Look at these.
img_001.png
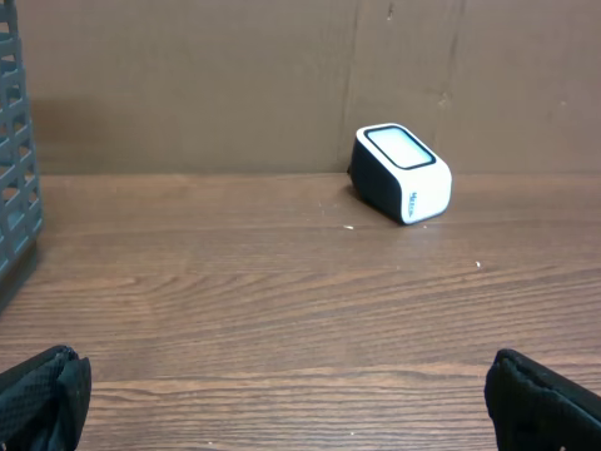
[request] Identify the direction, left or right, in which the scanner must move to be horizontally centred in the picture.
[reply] left
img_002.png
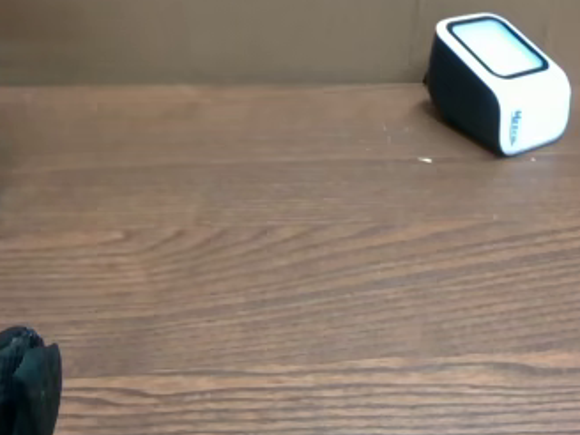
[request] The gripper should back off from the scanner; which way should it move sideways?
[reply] left
